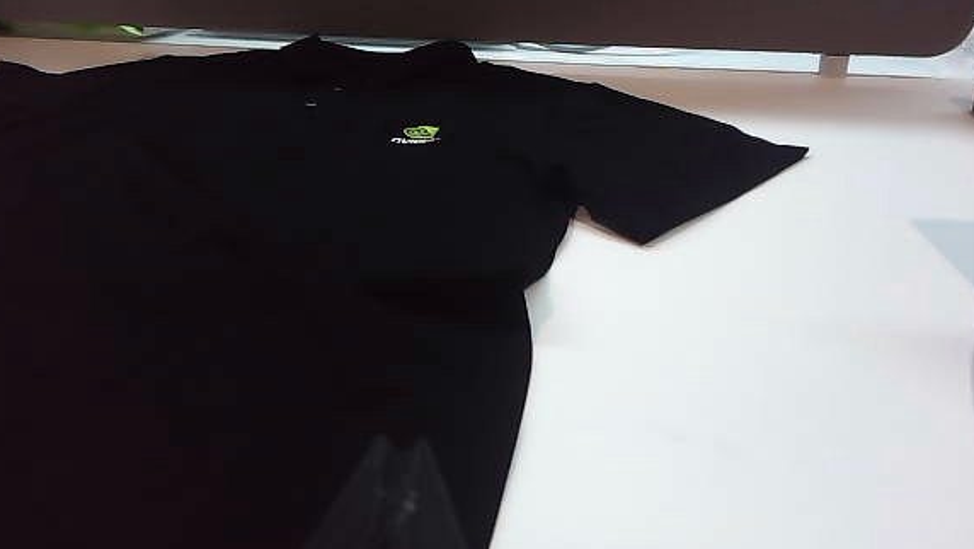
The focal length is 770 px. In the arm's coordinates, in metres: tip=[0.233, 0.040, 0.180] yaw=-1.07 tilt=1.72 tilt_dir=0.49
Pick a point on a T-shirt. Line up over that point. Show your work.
T-shirt: at (230, 278)
Going straight down, the gripper lands: below the picture
Error right in the picture ≈ -0.133 m
Error up in the picture ≈ 0.288 m
Picture right, in the arm's axes = (cos(yaw), sin(yaw)) = (cos(-1.07), sin(-1.07)) = (0.480, -0.877)
Picture up, in the arm's axes = (-sin(yaw), cos(yaw)) = (0.877, 0.480)
Move = error right * picture right + error up * picture up = -0.133 * (0.480, -0.877) + 0.288 * (0.877, 0.480) = (0.189, 0.255) m
New position = tip + move = (0.233, 0.040) + (0.189, 0.255) = (0.422, 0.295) m
Length of the move = sqrt(0.189^2 + 0.255^2) = 0.317 m
Lined up before the move (within 0.02 m)? 0.317 >= 0.02, so no
